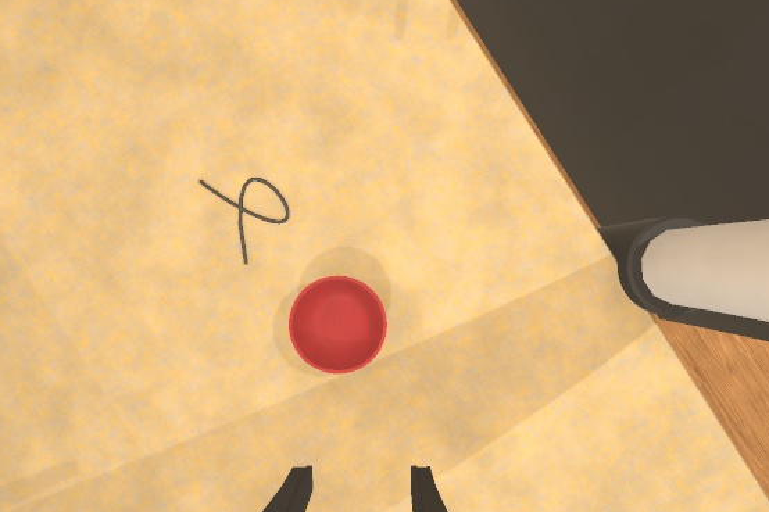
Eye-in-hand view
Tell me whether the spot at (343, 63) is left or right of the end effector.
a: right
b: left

b

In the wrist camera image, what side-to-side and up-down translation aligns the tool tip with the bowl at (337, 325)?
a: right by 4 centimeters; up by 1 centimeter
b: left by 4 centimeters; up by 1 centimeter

b

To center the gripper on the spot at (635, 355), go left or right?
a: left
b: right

b

